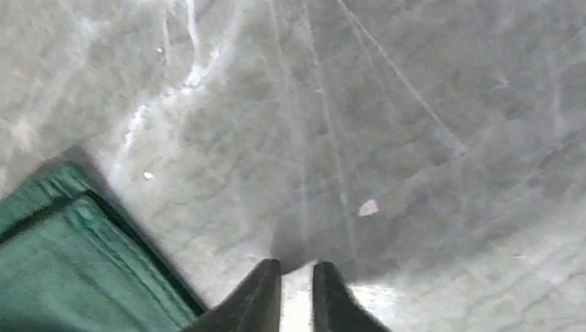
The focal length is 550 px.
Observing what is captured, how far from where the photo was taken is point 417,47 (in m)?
0.13

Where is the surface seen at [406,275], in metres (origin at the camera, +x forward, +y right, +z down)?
(0.147, 0.031, 0.030)

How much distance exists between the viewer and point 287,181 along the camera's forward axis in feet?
0.47

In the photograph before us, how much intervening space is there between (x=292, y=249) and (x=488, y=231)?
0.05 meters

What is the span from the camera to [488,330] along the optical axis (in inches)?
5.85

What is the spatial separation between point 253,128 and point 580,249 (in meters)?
0.09

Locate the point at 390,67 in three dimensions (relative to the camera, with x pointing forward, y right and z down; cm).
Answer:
(13.1, 2.3, -2.3)

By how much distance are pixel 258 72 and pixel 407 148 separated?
1.63 inches

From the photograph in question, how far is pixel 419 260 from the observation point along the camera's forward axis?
0.477 ft

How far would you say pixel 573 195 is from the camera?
133 mm

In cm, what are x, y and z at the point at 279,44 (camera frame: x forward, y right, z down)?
(13.4, -0.3, -2.9)

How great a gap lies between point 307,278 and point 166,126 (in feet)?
0.18

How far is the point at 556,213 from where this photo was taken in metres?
0.14

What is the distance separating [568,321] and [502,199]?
0.135 ft

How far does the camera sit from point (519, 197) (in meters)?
0.14

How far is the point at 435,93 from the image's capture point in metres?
0.13

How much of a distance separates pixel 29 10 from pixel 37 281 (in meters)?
0.08

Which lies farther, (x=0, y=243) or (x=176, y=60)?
(x=0, y=243)

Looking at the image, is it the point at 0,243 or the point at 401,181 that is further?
the point at 0,243

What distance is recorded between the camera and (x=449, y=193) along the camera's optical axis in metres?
0.14
